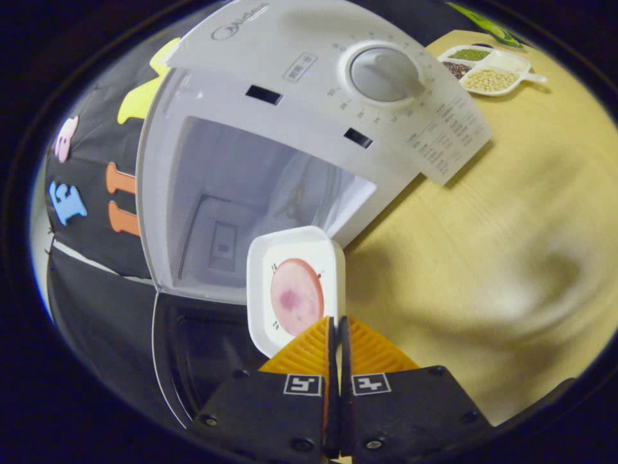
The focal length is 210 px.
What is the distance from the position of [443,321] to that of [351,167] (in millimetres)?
170

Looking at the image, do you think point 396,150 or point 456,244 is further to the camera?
point 456,244

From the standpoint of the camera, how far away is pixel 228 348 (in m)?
0.262

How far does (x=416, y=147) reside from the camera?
0.115 m

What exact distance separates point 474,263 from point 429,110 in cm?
13.7

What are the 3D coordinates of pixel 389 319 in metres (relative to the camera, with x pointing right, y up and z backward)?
(0.083, -0.105, -0.188)

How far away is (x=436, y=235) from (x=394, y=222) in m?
0.056

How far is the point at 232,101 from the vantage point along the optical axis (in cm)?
9.3

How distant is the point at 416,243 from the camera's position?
185 mm

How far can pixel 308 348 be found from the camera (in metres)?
0.097

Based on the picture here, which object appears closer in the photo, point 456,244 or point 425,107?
point 425,107

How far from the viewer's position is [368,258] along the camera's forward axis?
0.237 metres

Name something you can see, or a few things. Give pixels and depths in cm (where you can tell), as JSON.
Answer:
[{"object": "table", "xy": [528, 193]}, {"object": "white dish", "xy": [294, 287], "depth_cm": 19.8}, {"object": "divided snack tray", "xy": [490, 69]}]

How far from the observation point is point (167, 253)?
0.673ft

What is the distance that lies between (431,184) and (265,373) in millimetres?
221

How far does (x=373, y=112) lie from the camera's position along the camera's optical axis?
0.303 feet

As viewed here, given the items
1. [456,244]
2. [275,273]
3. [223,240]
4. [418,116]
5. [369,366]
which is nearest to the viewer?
[369,366]

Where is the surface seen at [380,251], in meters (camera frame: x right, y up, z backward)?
(0.081, -0.025, -0.225)
